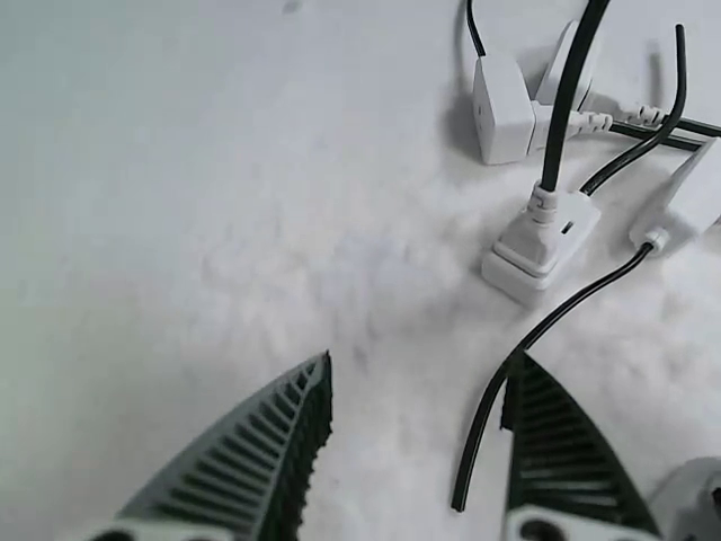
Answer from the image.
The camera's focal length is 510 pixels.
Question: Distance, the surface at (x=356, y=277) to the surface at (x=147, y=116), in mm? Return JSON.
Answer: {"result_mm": 169}

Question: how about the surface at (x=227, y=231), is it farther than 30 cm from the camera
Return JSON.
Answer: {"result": false}

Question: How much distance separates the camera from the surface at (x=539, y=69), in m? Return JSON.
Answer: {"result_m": 0.281}

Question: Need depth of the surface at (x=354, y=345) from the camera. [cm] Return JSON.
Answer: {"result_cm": 21.8}

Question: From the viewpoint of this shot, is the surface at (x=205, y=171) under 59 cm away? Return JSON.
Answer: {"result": true}

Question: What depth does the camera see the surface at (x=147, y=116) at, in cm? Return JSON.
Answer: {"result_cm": 30.1}

